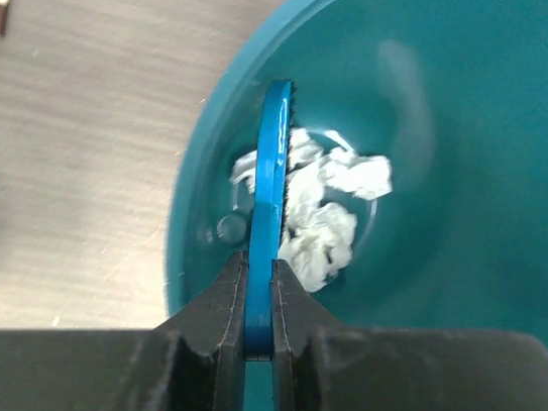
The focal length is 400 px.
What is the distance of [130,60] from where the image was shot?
0.372 meters

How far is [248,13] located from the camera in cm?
38.9

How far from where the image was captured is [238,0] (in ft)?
1.268

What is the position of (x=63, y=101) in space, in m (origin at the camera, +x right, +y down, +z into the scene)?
(-0.196, -0.097, 0.363)

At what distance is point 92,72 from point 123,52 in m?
0.035

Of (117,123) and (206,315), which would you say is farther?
(117,123)

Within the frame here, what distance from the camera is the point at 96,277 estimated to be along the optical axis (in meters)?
0.385

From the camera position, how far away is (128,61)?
372mm

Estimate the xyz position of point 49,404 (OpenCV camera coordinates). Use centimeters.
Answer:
(-1.8, 1.6, 3.0)

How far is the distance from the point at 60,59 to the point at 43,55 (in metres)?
0.014

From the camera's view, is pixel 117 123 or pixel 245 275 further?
pixel 117 123

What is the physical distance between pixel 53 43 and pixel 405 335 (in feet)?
1.371

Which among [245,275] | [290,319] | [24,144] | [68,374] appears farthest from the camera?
[24,144]

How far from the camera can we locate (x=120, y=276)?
0.390 m

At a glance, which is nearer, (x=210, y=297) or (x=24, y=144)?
(x=210, y=297)

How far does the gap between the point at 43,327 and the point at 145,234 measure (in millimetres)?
135

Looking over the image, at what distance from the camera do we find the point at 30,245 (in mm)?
370

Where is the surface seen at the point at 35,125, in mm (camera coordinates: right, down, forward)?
(-221, -74, 361)

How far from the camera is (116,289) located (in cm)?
39.0

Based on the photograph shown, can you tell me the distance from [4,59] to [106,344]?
1.364 ft

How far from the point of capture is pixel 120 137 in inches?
14.85

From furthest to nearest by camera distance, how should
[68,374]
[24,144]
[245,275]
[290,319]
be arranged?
1. [24,144]
2. [245,275]
3. [290,319]
4. [68,374]

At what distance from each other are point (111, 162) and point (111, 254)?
0.091 meters
